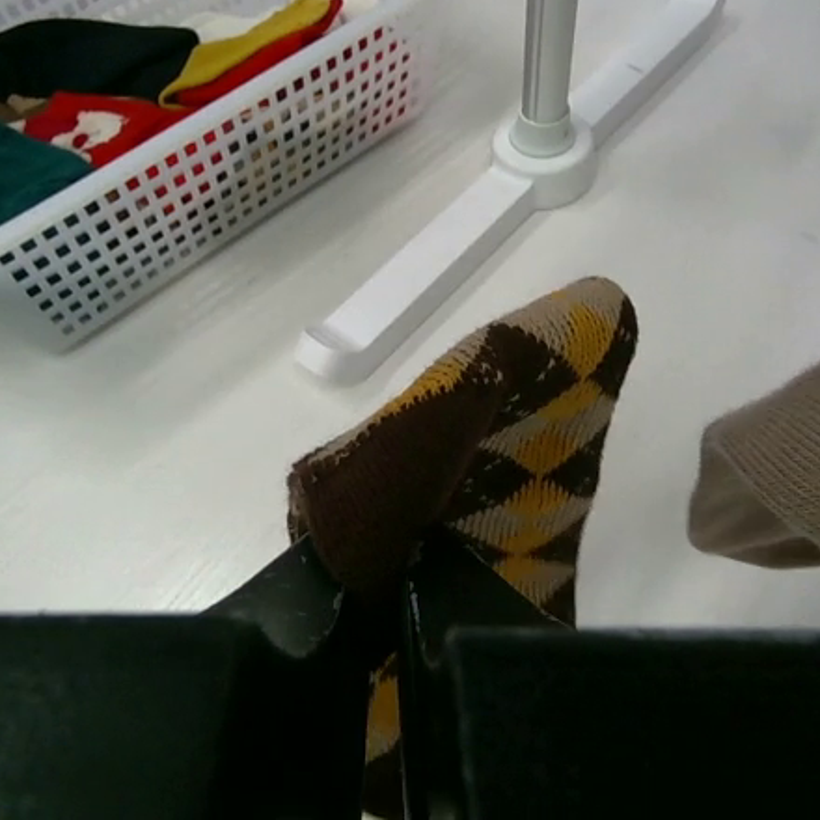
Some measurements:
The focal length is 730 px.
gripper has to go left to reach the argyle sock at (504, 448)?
Nope

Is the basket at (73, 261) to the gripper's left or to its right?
Left

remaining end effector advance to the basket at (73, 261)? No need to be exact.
7 inches

